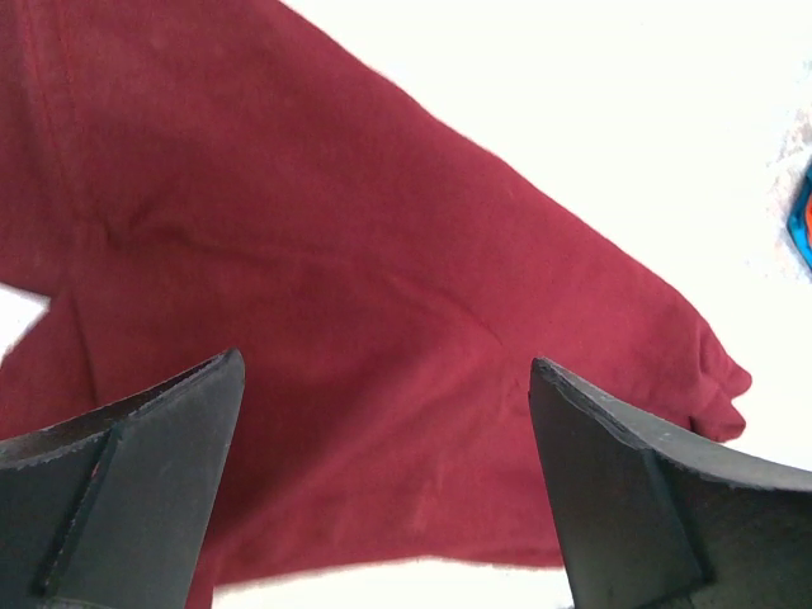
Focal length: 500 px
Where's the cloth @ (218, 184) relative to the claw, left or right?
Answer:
left
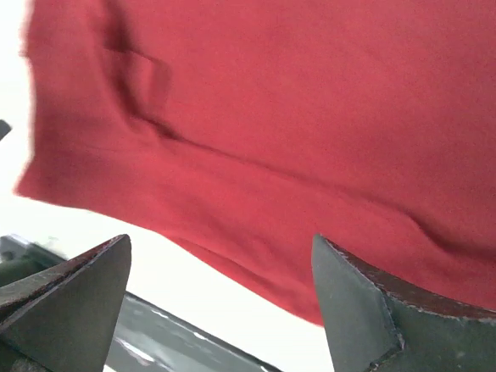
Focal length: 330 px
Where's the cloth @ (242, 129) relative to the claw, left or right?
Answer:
right
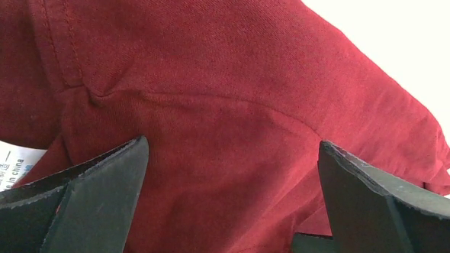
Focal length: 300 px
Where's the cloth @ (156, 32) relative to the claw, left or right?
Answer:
left
